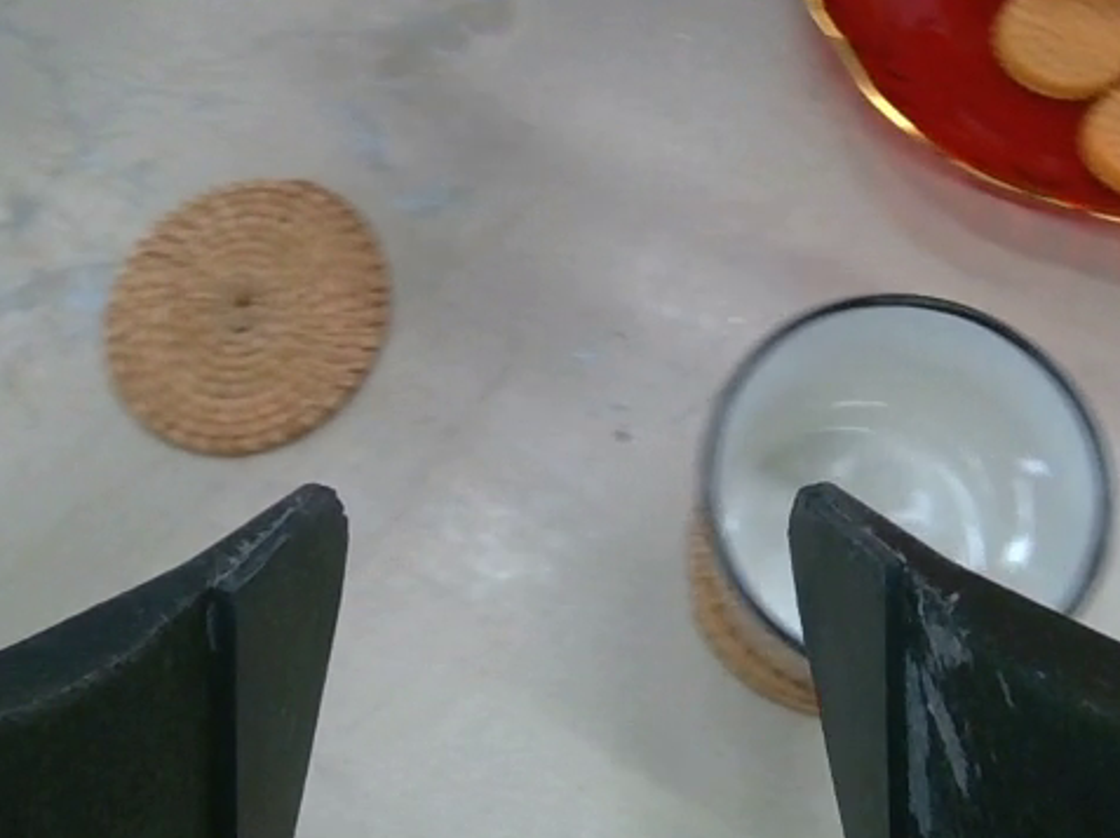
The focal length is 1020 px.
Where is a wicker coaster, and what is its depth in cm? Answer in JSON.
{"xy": [250, 299], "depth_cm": 37.1}
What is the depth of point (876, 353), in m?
0.237
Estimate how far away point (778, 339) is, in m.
0.236
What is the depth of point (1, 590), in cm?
35.2
